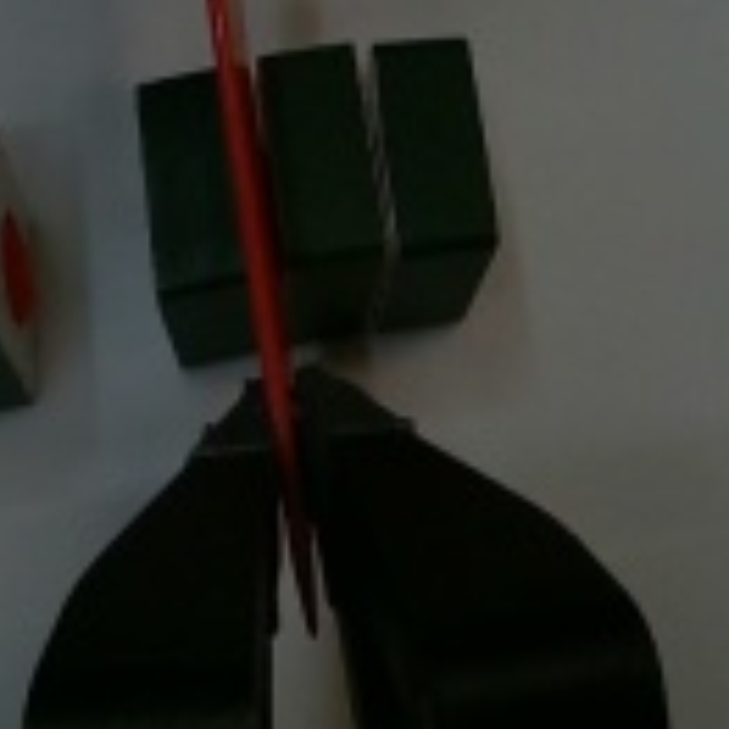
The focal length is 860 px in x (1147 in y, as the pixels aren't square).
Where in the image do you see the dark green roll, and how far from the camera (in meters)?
(314, 197), 0.158 meters

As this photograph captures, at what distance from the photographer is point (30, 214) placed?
187 mm

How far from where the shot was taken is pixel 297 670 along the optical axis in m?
0.17

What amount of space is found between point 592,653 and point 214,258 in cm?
9.5

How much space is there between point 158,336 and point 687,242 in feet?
0.39

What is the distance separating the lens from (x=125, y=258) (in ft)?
0.61

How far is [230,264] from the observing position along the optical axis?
0.501ft

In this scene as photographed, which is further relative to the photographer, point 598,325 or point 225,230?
point 598,325

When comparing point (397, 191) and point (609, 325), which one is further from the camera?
point (609, 325)

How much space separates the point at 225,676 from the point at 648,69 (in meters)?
0.17

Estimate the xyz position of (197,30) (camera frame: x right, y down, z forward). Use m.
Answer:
(-0.041, -0.061, 0.203)

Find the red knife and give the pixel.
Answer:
(247, 164)

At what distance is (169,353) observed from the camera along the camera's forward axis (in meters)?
0.18

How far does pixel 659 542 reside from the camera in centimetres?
18.0

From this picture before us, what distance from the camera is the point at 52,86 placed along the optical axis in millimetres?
197

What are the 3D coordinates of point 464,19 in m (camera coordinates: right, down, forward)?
(0.024, -0.063, 0.209)

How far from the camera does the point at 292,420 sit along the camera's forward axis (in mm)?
127

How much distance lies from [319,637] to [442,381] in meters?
0.05

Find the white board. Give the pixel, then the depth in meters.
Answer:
[631,475], 0.183 meters
